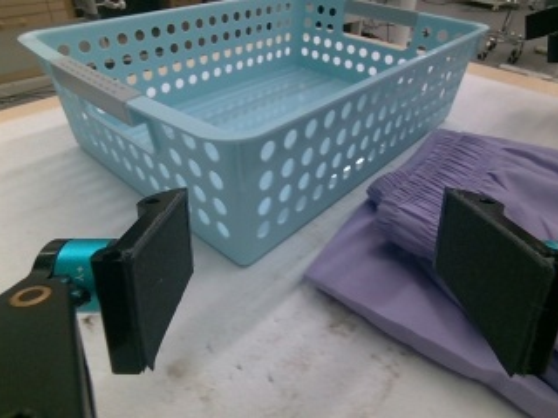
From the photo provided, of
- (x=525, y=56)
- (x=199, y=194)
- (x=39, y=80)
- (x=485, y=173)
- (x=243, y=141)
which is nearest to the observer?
(x=243, y=141)

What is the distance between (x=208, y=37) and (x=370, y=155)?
198 millimetres

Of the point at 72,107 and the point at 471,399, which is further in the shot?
the point at 72,107

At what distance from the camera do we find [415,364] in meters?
0.164

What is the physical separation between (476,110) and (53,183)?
15.38 inches

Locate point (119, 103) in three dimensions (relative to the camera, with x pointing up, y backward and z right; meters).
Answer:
(0.048, -0.173, -0.073)

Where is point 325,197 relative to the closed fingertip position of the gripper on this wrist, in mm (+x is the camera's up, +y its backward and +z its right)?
(9, -123, 18)

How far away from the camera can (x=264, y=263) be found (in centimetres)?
20.7

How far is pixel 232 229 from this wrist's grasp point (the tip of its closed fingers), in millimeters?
82

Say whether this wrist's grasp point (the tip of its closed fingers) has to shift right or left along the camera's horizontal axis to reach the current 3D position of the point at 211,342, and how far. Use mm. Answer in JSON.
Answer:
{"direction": "left", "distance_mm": 40}

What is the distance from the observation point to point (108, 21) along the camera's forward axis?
0.281 meters

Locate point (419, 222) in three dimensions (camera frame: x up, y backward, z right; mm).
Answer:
(-6, -186, 69)

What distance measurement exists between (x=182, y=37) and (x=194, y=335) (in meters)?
0.264

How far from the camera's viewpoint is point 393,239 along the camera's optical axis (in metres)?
0.195

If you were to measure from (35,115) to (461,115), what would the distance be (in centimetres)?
40.4

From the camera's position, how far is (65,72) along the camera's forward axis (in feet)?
0.655

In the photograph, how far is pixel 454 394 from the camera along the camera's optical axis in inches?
6.06

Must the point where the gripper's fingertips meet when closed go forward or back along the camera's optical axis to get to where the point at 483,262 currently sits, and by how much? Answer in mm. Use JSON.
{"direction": "back", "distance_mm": 28}

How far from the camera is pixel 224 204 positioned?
0.179 meters

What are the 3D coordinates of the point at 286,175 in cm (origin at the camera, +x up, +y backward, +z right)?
(1.7, -18.7, 0.4)

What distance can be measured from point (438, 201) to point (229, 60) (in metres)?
0.262

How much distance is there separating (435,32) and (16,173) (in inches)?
14.11

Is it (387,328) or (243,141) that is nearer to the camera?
(243,141)

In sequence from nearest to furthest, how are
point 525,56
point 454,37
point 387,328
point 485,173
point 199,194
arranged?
point 387,328, point 199,194, point 485,173, point 454,37, point 525,56

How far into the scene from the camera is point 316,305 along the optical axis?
187 mm

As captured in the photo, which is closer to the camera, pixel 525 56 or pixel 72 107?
pixel 72 107

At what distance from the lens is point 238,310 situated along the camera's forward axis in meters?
0.183
